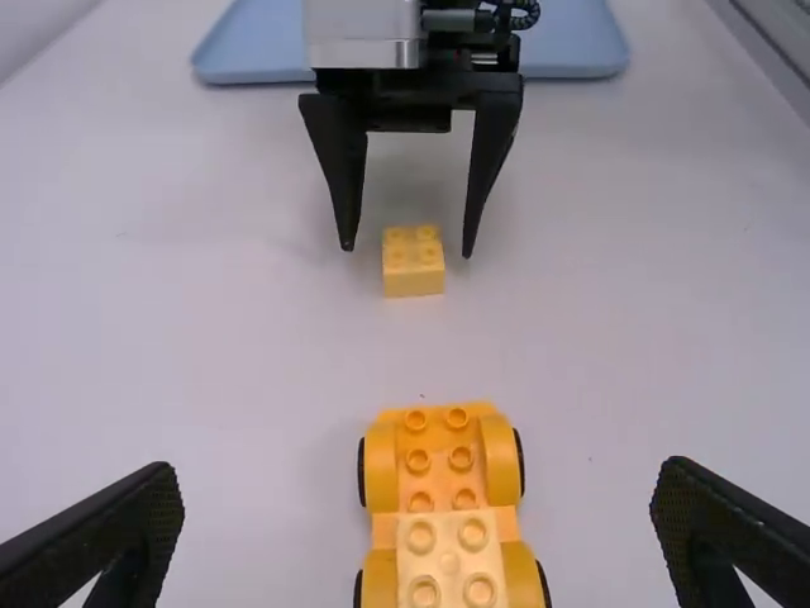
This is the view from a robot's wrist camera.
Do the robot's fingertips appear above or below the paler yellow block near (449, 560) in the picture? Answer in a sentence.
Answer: The robot's fingertips appear above the paler yellow block near (449, 560) in the picture.
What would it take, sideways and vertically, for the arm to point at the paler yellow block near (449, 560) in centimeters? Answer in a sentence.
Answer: To center the paler yellow block near (449, 560) on the tool axis, the gripper moves 1.0cm to the right and 6.1cm down.
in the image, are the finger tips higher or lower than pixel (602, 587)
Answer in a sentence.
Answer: In the image, the finger tips appear higher than pixel (602, 587).
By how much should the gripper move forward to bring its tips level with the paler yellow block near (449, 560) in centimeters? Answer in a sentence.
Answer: In the gripper's forward direction, the gap from the tips to the paler yellow block near (449, 560) measures 3.0cm.
